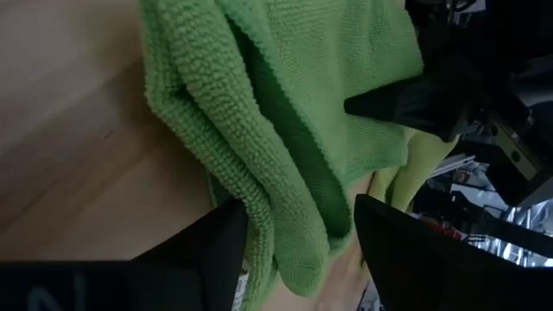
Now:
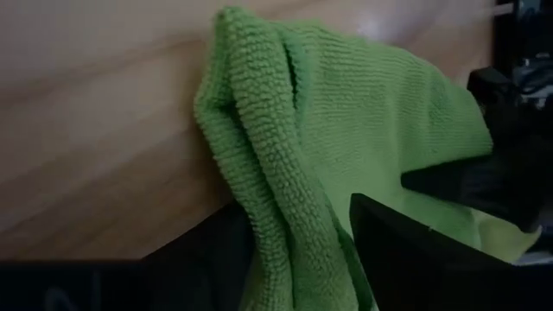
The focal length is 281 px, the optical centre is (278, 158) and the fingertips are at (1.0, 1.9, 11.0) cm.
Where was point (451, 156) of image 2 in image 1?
[388, 80]
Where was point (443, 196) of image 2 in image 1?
[381, 117]
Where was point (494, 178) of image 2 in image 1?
[425, 96]
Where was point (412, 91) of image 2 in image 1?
[352, 18]
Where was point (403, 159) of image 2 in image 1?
[345, 87]
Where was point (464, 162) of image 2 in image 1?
[399, 83]
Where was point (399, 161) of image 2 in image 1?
[342, 90]
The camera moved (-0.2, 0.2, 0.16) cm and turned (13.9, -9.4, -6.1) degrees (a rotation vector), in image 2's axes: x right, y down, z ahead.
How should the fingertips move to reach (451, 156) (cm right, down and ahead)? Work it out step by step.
In image 1: (388, 80)
Lens distortion: small
Corrected for the turn = (388, 80) rotated by (-13.9, 9.4, 6.1) degrees = (445, 162)
Disparity in x = 445 − 451 = -6 px, too small to triangulate
Depth by eye ≈ 17.6 cm
Right of the camera ≈ 11.0 cm
Down from the camera ≈ -0.1 cm
Offset = (right, down, depth) − fingertips = (11.0, -0.1, 17.6) − (1.0, 1.9, 11.0) = (10.0, -2.0, 6.6) cm
If I closed now, would that point be between the fingertips? no
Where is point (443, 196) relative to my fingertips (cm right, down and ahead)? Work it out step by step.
In image 1: (381, 117)
Lens distortion: small
Corrected for the turn = (381, 117) rotated by (-13.9, 9.4, 6.1) degrees = (438, 200)
Disparity in x = 438 − 443 = -5 px, too small to triangulate
Depth by eye ≈ 17.5 cm
Right of the camera = (x − centre x) × depth / focal length = (443 − 278) × 17.5 / 281 = 10.3 cm
Down from the camera = (y − centre y) × depth / focal length = (196 − 158) × 17.5 / 281 = 2.4 cm
Offset = (right, down, depth) − fingertips = (10.3, 2.4, 17.5) − (1.0, 1.9, 11.0) = (9.3, 0.5, 6.5) cm
If I closed now, would that point be between the fingertips? no
